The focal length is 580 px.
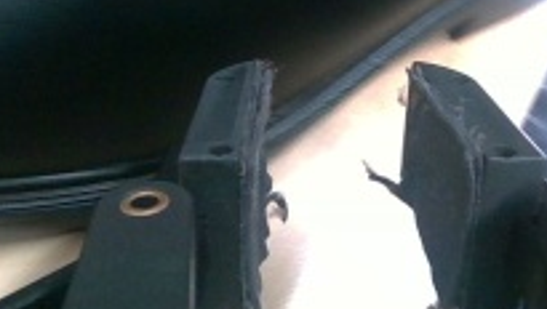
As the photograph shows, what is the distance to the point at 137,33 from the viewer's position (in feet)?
0.451

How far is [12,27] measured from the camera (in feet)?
0.422

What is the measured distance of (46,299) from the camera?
0.070 m

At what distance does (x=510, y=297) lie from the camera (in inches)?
3.41

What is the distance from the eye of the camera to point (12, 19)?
0.128 meters
